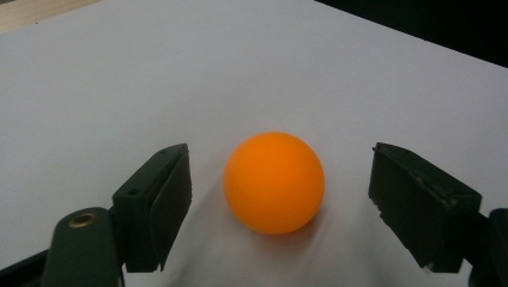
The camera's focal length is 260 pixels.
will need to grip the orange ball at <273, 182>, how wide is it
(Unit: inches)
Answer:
Around 1.4 inches across.
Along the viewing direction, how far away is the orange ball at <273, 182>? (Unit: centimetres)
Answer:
Roughly 8.7 centimetres from the viewpoint.
